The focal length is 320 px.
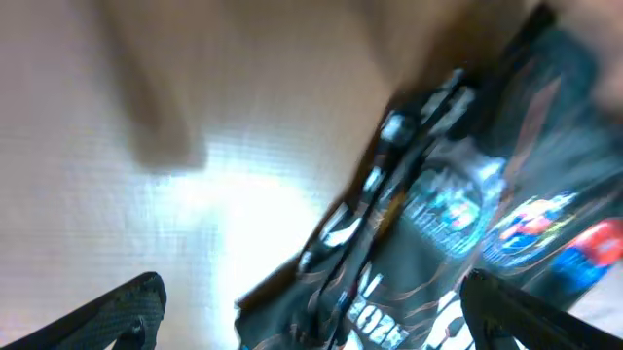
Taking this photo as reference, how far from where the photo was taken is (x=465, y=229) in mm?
139

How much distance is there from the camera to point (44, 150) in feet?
0.388

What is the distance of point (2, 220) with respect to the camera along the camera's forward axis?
0.411 ft

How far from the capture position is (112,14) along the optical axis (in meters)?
0.106

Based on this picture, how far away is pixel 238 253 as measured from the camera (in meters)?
0.156

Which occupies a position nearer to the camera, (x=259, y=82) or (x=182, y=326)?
(x=259, y=82)

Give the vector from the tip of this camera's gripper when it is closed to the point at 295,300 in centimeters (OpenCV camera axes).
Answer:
(-0.9, 3.6, 8.0)

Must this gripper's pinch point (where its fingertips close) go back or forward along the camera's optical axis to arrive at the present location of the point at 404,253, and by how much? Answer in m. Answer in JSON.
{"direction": "forward", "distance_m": 0.054}

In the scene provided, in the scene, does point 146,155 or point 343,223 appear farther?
point 343,223

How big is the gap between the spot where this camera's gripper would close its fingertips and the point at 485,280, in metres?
0.048

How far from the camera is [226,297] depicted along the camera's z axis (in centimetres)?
16.6

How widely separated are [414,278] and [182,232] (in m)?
0.111

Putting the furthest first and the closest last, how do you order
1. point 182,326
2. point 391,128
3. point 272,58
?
point 182,326 → point 391,128 → point 272,58

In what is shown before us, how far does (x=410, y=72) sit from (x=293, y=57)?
52 millimetres

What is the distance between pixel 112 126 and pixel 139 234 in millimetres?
50

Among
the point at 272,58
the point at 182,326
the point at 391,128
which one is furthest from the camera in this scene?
the point at 182,326

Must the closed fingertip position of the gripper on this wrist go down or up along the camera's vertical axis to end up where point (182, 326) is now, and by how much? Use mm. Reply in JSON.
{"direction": "down", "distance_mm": 47}

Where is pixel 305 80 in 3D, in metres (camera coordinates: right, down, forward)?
(-0.003, -0.039, 0.129)

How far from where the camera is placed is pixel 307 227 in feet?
0.521

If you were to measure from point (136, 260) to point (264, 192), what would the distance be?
0.067m

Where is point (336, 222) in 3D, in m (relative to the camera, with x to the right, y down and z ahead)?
(0.011, 0.024, 0.161)

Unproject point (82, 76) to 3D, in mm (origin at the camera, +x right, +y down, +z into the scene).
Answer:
(-82, -35, 111)

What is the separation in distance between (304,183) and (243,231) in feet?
0.123

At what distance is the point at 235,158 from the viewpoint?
13.6 centimetres

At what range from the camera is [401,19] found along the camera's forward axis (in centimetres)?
12.8

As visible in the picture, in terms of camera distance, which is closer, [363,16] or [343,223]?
[363,16]

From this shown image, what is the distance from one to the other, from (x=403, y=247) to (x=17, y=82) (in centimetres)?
16.4
